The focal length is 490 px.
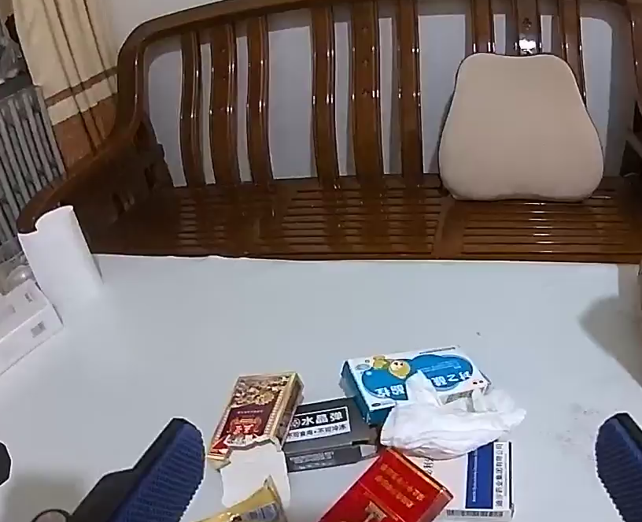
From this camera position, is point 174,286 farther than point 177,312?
Yes

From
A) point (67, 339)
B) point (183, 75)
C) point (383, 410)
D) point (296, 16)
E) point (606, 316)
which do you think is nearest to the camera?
point (383, 410)

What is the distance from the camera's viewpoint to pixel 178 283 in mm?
645

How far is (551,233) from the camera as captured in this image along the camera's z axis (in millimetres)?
1013

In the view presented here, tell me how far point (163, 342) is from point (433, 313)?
1.018 feet

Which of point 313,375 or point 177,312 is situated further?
point 177,312

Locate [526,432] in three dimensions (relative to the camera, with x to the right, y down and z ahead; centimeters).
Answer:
(16.5, 14.0, 35.2)

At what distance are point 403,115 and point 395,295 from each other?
0.872 meters

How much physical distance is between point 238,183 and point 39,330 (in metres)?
1.016

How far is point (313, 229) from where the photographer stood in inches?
47.26

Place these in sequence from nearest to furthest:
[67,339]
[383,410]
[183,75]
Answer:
[383,410], [67,339], [183,75]

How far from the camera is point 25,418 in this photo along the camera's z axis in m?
0.469

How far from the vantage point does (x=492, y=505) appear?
28.7 cm

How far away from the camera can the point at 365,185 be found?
1356 millimetres

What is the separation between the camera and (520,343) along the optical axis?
43.7 centimetres

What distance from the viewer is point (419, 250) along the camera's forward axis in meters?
1.043

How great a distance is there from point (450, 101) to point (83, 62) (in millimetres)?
1136

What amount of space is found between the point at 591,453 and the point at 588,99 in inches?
47.28

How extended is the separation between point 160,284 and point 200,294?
8.3 cm

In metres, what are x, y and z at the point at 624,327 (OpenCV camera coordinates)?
(0.306, 0.066, 0.420)

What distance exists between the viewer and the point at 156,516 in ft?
0.284

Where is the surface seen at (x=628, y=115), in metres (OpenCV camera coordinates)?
(0.865, -0.440, 1.150)

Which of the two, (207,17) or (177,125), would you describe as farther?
(177,125)
